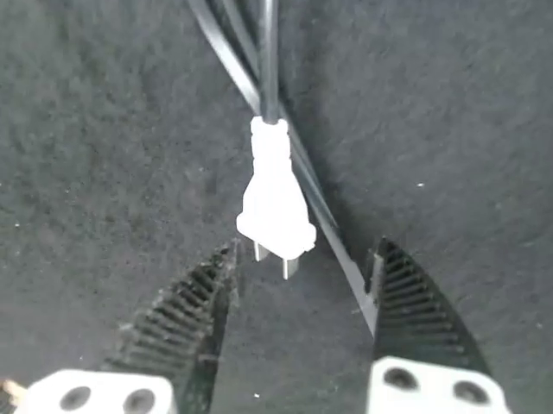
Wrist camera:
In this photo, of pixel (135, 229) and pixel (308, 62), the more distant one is pixel (135, 229).
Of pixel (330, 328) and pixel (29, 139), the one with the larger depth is pixel (330, 328).
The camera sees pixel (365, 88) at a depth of eleven centimetres.
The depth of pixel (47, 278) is sixteen centimetres.
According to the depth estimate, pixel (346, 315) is fifteen centimetres from the camera.
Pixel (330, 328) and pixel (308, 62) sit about ten centimetres from each other.
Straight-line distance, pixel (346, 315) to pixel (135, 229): nine centimetres.
